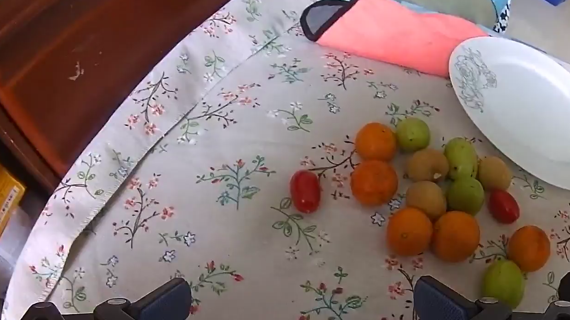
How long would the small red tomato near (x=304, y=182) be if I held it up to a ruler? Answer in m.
about 0.03 m
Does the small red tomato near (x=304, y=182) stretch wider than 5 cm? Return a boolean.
false
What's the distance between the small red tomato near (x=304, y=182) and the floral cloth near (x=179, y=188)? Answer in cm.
about 10 cm
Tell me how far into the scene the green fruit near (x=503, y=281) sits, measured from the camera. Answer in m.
about 0.18 m
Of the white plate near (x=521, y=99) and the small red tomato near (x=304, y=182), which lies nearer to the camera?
the small red tomato
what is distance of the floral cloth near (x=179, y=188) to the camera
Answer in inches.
about 10 in
